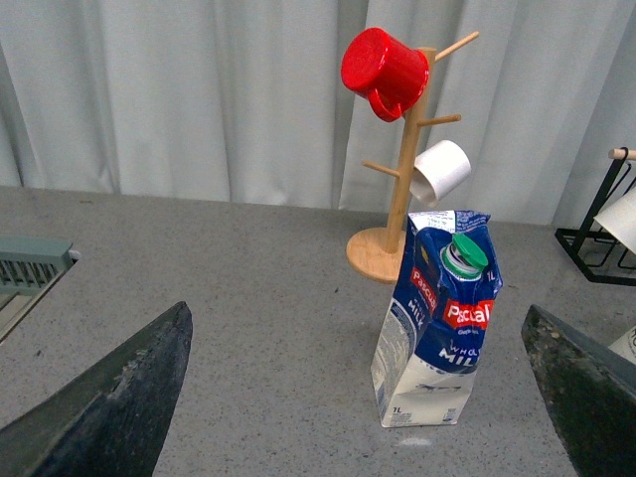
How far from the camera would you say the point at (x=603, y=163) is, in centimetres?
That's 66.7 centimetres.
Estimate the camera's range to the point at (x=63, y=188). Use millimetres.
It's 722 millimetres away.
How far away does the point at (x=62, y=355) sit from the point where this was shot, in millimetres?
The camera is 418 millimetres from the point at (x=62, y=355).
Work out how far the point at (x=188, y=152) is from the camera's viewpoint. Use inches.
It's roughly 26.4 inches from the lens.
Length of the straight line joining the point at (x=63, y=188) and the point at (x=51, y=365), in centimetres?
Looks like 43.3 centimetres.
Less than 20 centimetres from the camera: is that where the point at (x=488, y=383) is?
no
